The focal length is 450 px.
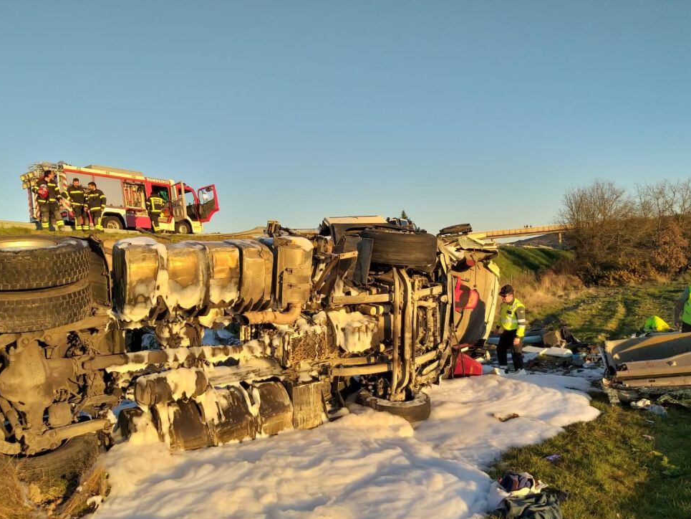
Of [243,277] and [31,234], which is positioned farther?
[243,277]

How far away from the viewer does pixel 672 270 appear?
22.4 meters

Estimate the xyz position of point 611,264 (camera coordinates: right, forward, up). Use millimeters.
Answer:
(13976, 23431, -294)

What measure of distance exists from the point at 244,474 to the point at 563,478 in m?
2.46

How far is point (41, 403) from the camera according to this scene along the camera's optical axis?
290 cm

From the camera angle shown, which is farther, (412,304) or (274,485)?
(412,304)

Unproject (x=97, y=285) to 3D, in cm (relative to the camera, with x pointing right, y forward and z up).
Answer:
(-182, 337, -19)

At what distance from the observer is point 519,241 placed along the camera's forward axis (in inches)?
1525

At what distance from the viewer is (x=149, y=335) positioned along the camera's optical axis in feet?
16.6

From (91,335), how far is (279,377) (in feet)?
5.41

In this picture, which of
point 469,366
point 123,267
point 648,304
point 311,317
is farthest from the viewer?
point 648,304

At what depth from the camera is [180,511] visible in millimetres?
2670

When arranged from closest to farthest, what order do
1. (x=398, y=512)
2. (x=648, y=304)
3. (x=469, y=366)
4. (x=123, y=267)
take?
(x=398, y=512) < (x=123, y=267) < (x=469, y=366) < (x=648, y=304)

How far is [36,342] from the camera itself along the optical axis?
2.93m

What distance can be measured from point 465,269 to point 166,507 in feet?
18.4

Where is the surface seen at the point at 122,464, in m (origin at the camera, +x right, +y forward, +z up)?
(-1.51, 3.07, -1.38)

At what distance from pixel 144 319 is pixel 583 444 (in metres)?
4.07

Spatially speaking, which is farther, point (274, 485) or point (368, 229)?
point (368, 229)

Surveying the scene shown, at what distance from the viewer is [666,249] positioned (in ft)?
74.9

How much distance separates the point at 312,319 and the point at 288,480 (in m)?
1.69

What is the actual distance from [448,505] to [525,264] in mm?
27475

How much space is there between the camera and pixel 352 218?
538 cm

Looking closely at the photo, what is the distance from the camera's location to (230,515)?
2682 millimetres
